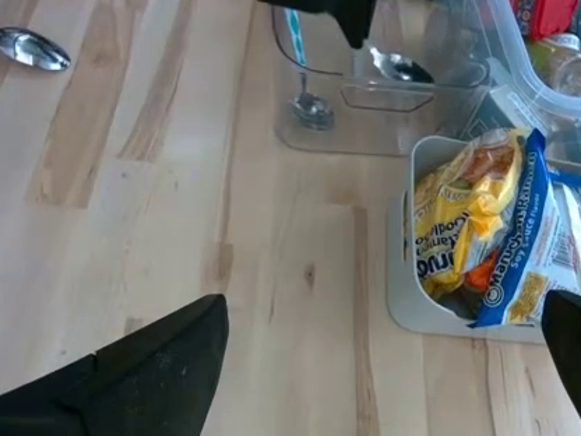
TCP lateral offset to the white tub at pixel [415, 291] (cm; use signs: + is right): 3.1
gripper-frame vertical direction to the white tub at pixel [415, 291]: down
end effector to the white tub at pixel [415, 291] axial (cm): 18.2
